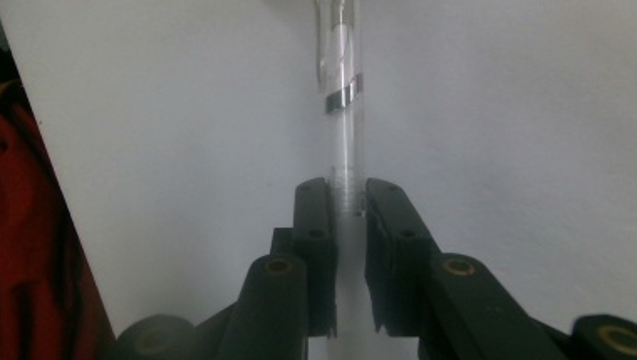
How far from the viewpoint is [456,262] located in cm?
7.0

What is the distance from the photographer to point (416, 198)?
0.159m

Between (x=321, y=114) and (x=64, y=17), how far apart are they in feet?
0.623

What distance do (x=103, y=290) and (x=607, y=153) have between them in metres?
0.238

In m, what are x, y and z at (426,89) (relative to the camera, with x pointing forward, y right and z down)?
(0.170, 0.050, -0.042)

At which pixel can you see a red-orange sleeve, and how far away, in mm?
(17, 236), 246 mm

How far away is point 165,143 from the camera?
19.4 centimetres

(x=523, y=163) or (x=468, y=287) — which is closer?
(x=468, y=287)

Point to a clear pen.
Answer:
(342, 92)

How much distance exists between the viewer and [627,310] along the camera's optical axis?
0.437 feet

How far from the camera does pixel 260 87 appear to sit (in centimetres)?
18.9

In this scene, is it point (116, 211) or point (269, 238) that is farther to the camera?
point (116, 211)

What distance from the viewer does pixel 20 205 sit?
0.261m

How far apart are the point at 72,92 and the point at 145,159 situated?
7.2cm

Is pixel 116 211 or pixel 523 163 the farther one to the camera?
pixel 116 211

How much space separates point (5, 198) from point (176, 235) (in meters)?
0.186

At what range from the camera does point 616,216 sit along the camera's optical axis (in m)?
0.141

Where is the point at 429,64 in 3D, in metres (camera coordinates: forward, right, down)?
(0.172, 0.052, -0.054)

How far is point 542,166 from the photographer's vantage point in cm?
15.1
